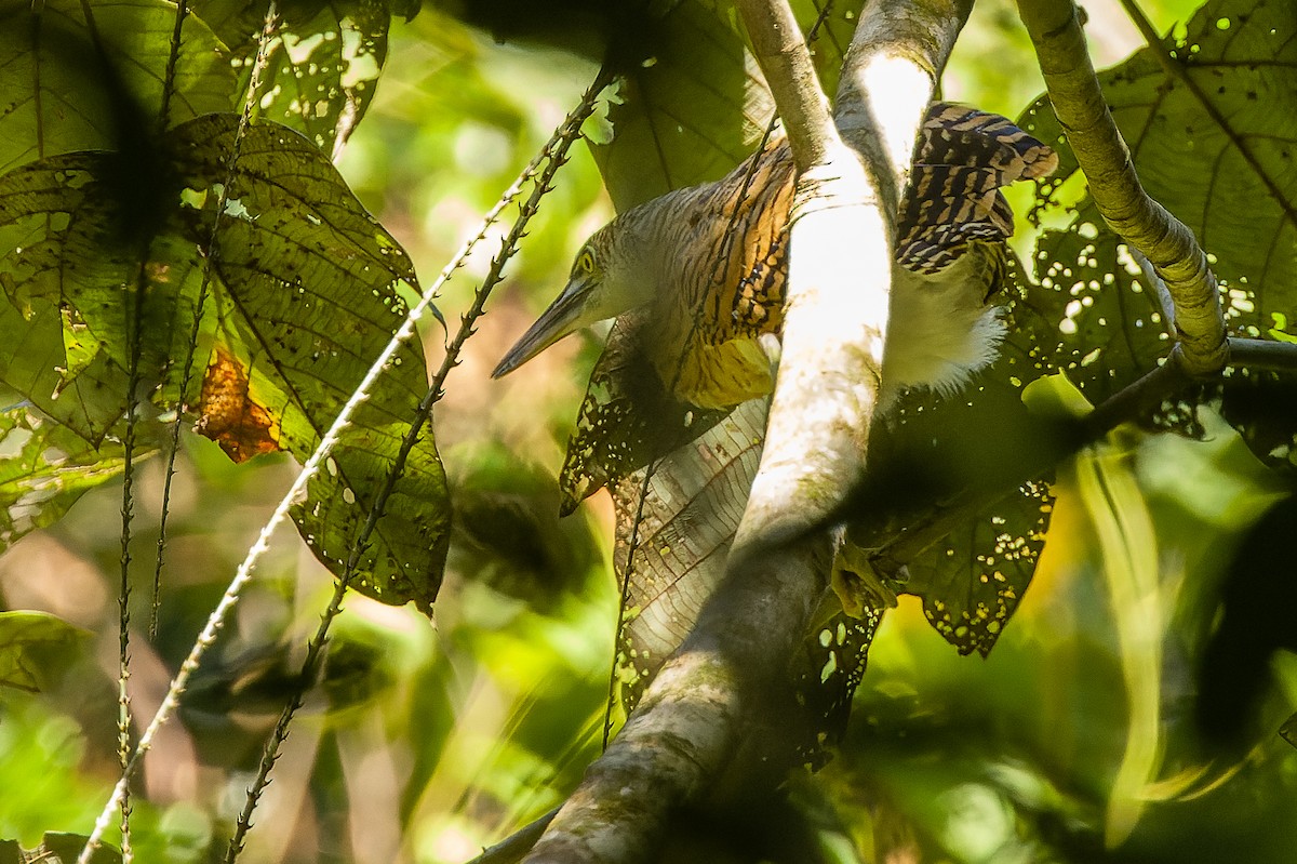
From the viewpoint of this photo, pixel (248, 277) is 113.1 cm away.
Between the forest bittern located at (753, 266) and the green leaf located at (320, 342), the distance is 32.9 cm.
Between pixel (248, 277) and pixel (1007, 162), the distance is 52.0 cm.
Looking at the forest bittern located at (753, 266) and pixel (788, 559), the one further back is the forest bittern located at (753, 266).
